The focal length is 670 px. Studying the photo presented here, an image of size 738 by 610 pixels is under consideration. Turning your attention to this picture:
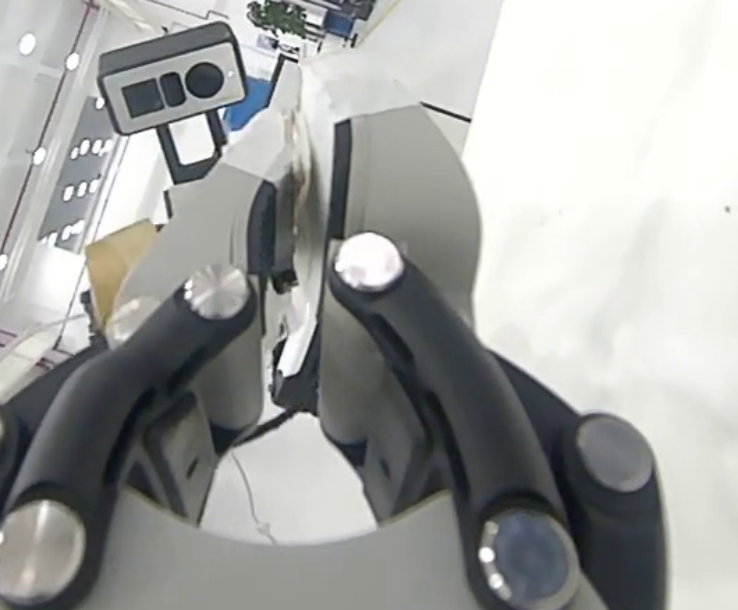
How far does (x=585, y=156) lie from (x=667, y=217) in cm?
10.1

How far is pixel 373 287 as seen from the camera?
87 mm

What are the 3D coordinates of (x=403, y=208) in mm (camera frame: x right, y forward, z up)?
(6, 99, 14)

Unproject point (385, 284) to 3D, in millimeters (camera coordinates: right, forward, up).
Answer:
(2, 87, 3)

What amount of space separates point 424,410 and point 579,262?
343 millimetres

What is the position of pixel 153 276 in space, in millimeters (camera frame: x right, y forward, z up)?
(-28, 90, 3)

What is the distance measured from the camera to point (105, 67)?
27.2 centimetres

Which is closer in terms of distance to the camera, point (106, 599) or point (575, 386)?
point (106, 599)

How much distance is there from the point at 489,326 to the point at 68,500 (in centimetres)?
46.1

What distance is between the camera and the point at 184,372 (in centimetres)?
7.8

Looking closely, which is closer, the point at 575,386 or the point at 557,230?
the point at 575,386

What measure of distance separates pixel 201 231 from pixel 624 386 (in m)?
0.286

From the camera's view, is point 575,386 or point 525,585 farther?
point 575,386

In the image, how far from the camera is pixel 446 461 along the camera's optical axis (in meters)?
0.079

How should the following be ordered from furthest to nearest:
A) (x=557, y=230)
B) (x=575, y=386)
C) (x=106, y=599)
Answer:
(x=557, y=230)
(x=575, y=386)
(x=106, y=599)

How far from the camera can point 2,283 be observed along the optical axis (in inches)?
243.75

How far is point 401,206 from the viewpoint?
0.099 meters

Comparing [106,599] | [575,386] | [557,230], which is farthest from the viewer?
[557,230]

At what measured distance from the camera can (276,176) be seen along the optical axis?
0.107 metres

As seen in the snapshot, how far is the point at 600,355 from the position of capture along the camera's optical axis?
36.6 centimetres

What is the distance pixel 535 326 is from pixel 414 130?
357mm

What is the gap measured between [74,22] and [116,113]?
6.575 metres

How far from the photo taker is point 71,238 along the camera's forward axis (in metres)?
6.210
